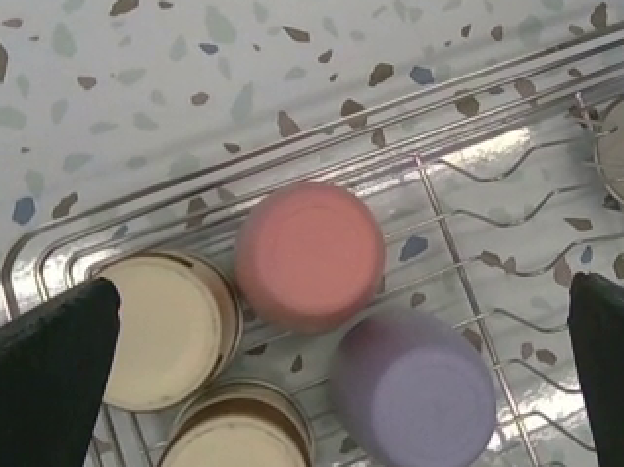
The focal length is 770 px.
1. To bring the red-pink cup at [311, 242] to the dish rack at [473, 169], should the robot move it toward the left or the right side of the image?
right
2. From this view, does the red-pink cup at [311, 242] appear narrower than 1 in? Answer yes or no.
no
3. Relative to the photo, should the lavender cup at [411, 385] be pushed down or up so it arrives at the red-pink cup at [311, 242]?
up
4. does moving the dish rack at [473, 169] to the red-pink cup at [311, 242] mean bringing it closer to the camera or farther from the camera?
closer
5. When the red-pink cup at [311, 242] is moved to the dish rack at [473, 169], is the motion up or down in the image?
up
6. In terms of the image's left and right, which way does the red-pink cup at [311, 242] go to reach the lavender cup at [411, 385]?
right
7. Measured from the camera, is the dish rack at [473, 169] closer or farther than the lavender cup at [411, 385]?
farther
